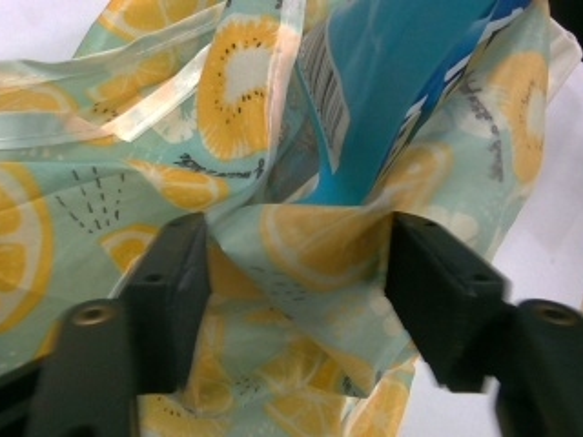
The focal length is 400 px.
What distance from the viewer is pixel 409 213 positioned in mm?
95

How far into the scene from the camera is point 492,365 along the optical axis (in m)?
0.07

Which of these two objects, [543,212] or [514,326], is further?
[543,212]

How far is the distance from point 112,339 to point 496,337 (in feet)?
0.20

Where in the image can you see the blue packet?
[394, 90]

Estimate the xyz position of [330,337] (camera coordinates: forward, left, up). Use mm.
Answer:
(109, -10, -32)

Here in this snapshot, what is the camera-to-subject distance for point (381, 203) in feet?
0.31

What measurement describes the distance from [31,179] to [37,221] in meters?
0.01

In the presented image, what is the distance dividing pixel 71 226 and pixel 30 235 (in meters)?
0.01

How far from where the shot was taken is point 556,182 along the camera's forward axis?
0.40 meters

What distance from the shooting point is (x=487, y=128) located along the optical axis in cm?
11.7

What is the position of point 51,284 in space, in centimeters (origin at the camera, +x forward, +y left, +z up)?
(10.1, 6.4, -1.8)

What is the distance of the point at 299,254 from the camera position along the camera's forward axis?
9.1cm

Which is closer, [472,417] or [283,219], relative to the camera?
[283,219]

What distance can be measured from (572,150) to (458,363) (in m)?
0.46

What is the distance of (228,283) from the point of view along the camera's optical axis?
4.04 inches

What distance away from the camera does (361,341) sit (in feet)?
0.36
